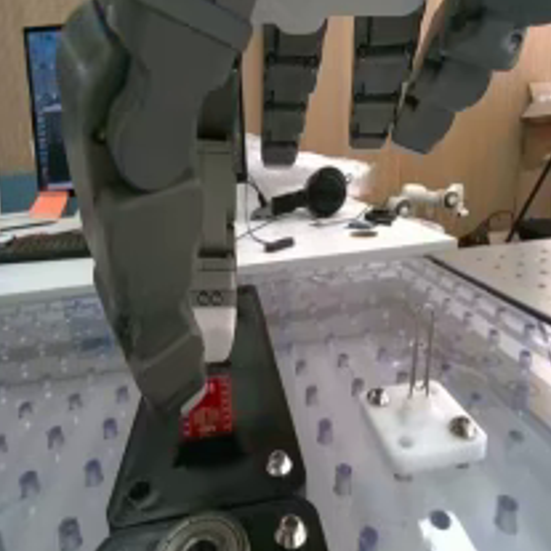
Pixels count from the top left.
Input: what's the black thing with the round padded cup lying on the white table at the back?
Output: a pair of headphones
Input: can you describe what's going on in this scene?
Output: a grey robotic hand is reaching down to a small red circuit board on a black fixture. the fixture sits on a clear surface covered in little pegs, next to a white block with two metal pins. behind it there's a white table with some electronics and a monitor.
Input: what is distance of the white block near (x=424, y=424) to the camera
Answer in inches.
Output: Approx. 5.9 inches.
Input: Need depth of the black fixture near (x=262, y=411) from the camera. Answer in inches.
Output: Approx. 6.5 inches.
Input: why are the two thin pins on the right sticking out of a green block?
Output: the block that the two pins stick out of is actually white, not green.
